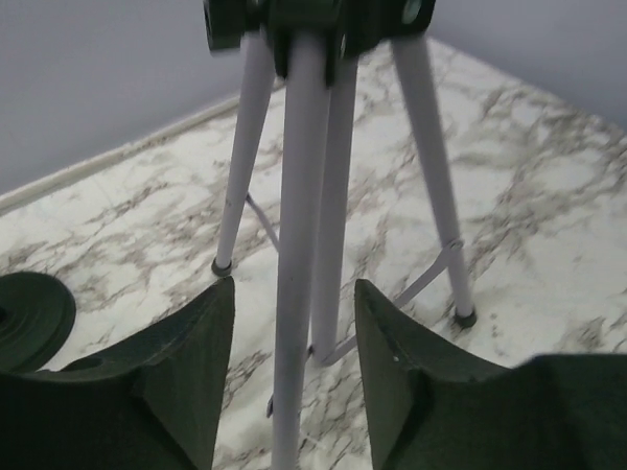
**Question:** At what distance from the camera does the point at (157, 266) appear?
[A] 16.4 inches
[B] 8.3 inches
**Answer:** A

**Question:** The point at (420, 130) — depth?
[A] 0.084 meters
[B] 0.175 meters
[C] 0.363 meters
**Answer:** B

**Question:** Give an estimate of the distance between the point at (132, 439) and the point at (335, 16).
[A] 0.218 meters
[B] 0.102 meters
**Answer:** B

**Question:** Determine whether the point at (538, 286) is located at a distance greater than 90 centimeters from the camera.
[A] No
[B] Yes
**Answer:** A

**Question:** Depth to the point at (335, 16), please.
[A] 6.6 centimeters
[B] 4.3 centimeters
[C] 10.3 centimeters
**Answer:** C

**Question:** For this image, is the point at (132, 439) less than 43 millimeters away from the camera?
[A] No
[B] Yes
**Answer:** A

